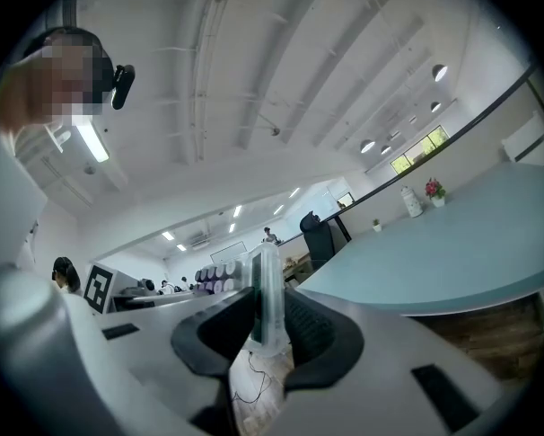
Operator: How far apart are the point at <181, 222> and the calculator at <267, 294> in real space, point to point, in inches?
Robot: 100.9 inches
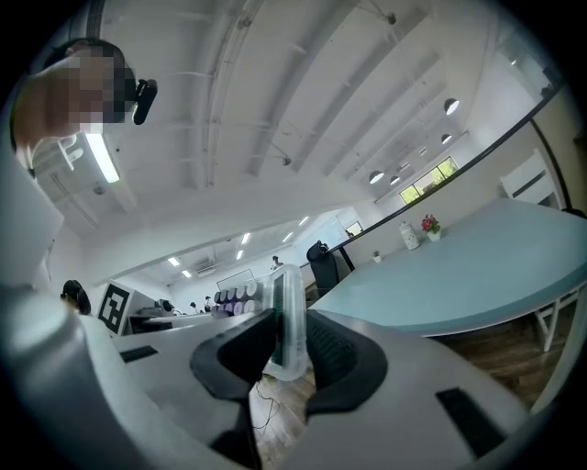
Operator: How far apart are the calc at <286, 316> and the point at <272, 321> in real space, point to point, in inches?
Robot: 0.5 inches
